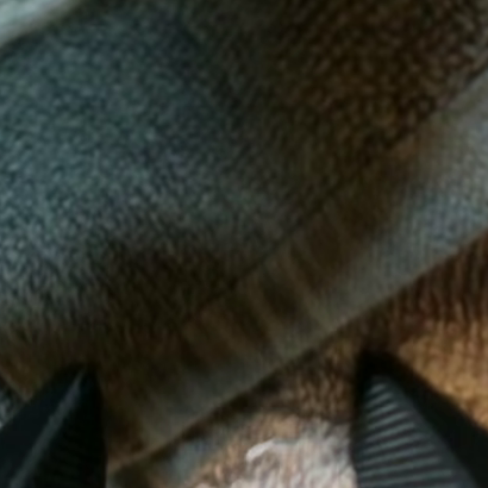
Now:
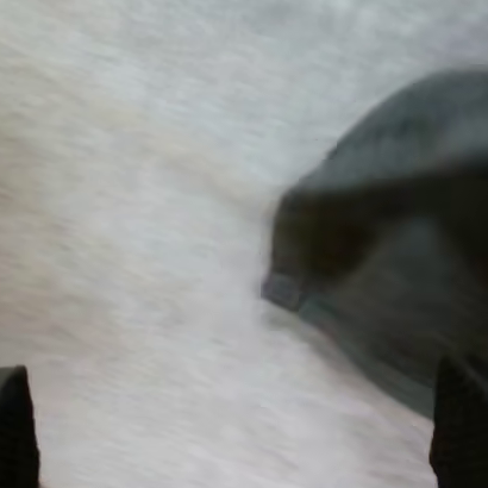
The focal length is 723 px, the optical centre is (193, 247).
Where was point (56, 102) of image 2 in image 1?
out of view
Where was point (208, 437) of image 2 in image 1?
out of view
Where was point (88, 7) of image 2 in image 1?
out of view
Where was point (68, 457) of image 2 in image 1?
out of view
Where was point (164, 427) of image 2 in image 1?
out of view
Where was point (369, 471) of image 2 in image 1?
out of view
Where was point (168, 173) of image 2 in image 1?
out of view
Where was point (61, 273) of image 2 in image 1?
out of view
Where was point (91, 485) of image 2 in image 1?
out of view
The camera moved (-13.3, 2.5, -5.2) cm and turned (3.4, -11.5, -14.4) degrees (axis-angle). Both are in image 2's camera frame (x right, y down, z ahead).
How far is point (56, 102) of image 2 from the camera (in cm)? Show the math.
Match in image 1: out of view, so can't triangulate
Estimated depth ≈ 29.6 cm
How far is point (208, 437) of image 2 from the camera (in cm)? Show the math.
Match in image 1: out of view, so can't triangulate
Estimated depth ≈ 26.4 cm
